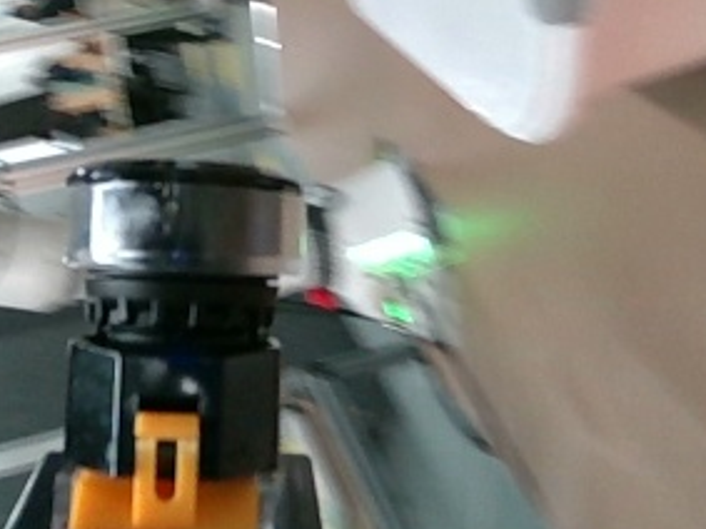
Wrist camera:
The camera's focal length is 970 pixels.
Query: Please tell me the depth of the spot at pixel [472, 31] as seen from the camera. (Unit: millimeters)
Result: 550 millimeters
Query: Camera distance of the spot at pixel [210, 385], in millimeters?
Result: 129 millimeters
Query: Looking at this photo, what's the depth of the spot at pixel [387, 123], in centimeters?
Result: 120.4 centimeters
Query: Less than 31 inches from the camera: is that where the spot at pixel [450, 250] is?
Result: No
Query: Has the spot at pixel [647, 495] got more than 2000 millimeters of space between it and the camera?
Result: No
